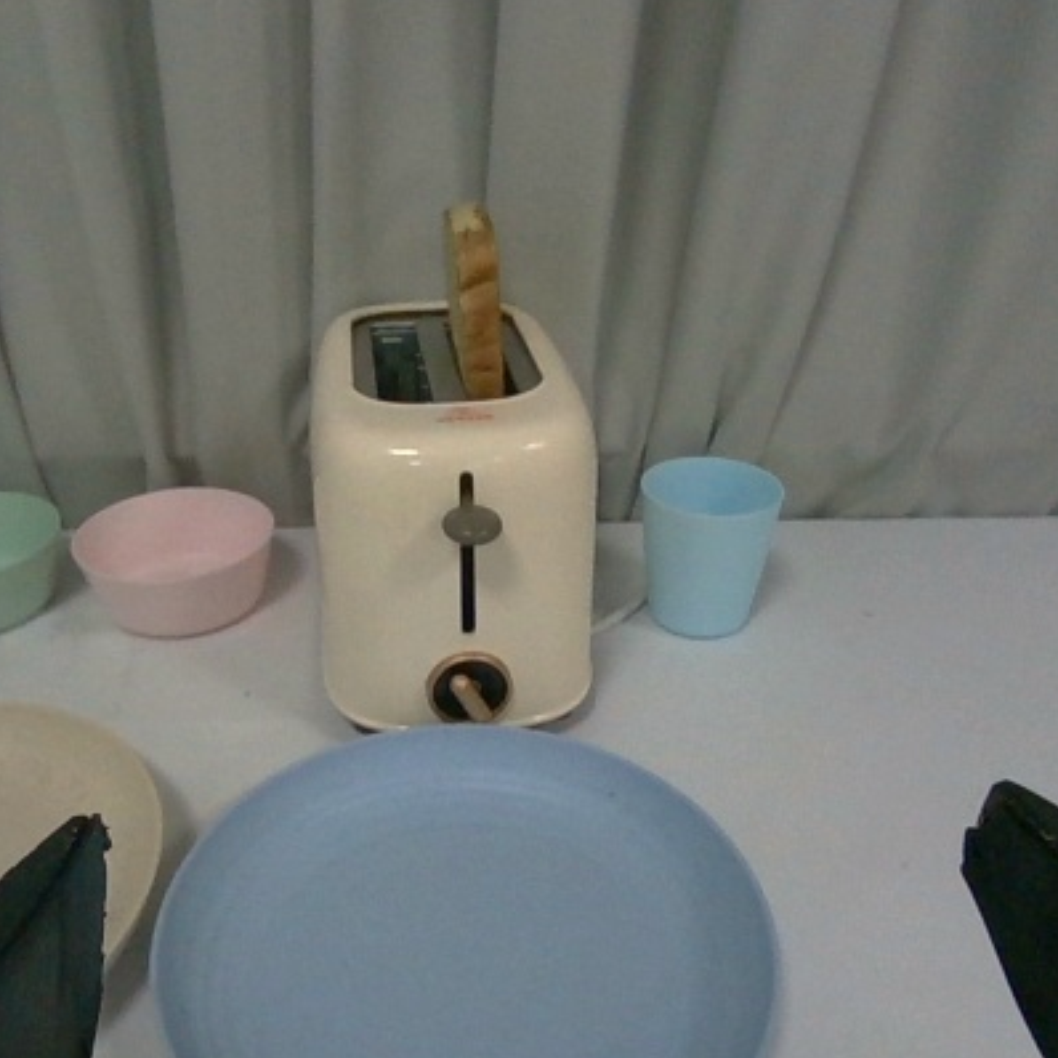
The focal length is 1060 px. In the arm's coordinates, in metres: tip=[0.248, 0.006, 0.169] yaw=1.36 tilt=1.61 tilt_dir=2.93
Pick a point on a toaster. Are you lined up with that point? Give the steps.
Toaster: pixel (453, 498)
Where the gripper would land if lowered vertically: below the image
Error right in the image ≈ 0.007 m
Error up in the image ≈ 0.337 m
Image right, in the arm's axes = (cos(yaw), sin(yaw)) = (cos(1.36), sin(1.36)) = (0.209, 0.978)
Image up, in the arm's axes = (-sin(yaw), cos(yaw)) = (-0.978, 0.209)
Move = error right × image right + error up × image up = 0.007 × (0.209, 0.978) + 0.337 × (-0.978, 0.209) = (-0.328, 0.077) m
Target = tip + move = (0.248, 0.006) + (-0.328, 0.077) = (-0.080, 0.083) m
Length of the move = √((-0.328)² + 0.077²) = 0.337 m
Lined up (within 0.02 m)? 0.337 ≥ 0.02, so no
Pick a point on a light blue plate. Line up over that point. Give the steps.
Light blue plate: pixel (466, 958)
Where the gripper would land if lowered vertically: below the image
Error right in the image ≈ 0.005 m
Error up in the image ≈ 0.214 m
Image right, in the arm's axes = (cos(yaw), sin(yaw)) = (cos(1.36), sin(1.36)) = (0.209, 0.978)
Image up, in the arm's axes = (-sin(yaw), cos(yaw)) = (-0.978, 0.209)
Move = error right × image right + error up × image up = 0.005 × (0.209, 0.978) + 0.214 × (-0.978, 0.209) = (-0.208, 0.050) m
Target = tip + move = (0.248, 0.006) + (-0.208, 0.050) = (0.040, 0.056) m
Length of the move = √((-0.208)² + 0.050²) = 0.214 m
Lined up before the move (within 0.02 m)? 0.214 ≥ 0.02, so no
